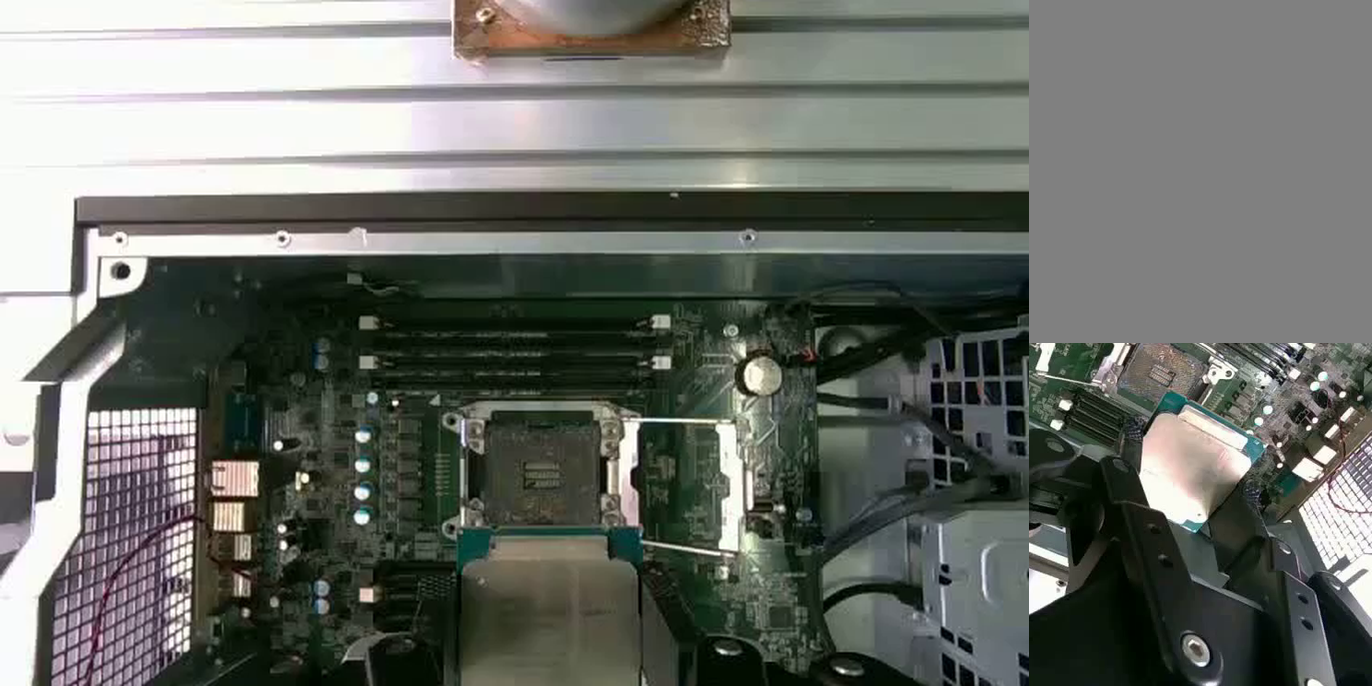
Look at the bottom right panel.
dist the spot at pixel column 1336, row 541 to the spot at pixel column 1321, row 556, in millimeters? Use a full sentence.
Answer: distance from the spot at pixel column 1336, row 541 to the spot at pixel column 1321, row 556 is roughly 16 millimeters
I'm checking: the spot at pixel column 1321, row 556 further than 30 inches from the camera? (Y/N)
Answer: N.
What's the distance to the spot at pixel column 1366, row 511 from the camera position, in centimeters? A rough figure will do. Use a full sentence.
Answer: Looking through the camera, the spot at pixel column 1366, row 511 is about 28 centimeters away.
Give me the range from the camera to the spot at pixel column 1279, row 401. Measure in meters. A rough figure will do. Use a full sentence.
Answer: The spot at pixel column 1279, row 401 has a depth from the camera of 0.32 meters.
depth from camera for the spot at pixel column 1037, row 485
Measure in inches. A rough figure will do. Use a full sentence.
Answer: The distance from the camera to the spot at pixel column 1037, row 485 is 4 inches.
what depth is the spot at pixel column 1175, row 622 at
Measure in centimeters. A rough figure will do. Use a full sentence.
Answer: The camera is separated from the spot at pixel column 1175, row 622 by 6 centimeters.
